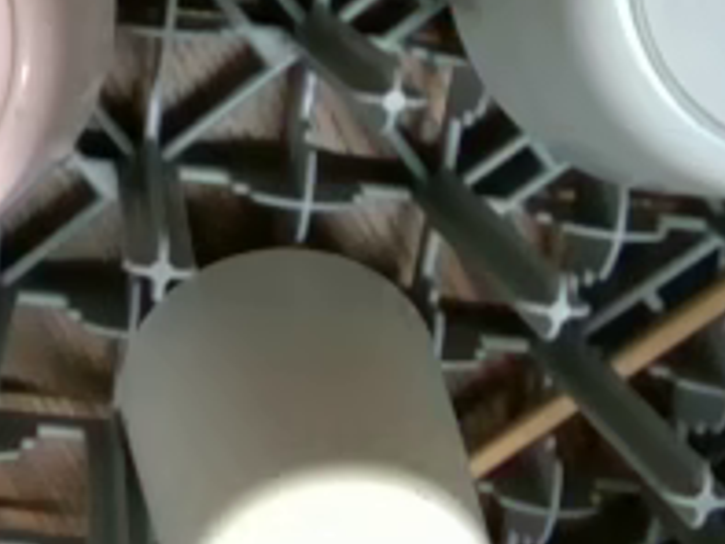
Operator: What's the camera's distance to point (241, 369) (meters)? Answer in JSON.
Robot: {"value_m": 0.243}
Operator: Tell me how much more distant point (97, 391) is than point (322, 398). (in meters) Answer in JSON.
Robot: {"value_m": 0.090}
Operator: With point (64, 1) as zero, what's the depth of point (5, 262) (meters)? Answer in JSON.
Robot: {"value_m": 0.091}
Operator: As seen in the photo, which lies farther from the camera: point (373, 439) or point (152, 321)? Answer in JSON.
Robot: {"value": "point (152, 321)"}
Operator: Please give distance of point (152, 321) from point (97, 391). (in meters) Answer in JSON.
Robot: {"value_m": 0.050}
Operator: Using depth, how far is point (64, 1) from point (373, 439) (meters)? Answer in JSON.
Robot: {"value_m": 0.096}
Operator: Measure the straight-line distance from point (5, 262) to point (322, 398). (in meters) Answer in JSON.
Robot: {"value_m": 0.107}
